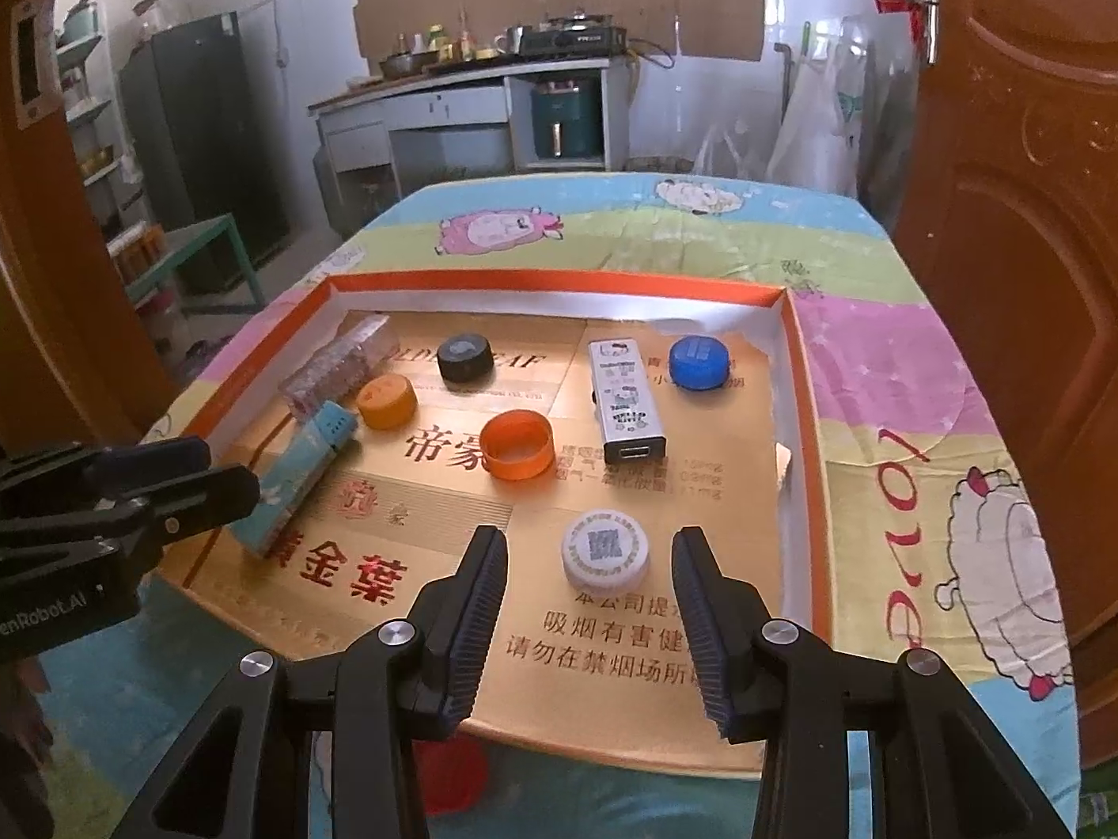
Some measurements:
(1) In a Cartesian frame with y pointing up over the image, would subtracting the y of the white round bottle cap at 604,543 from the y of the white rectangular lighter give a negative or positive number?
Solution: positive
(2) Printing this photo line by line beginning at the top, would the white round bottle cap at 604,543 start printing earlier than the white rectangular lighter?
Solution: no
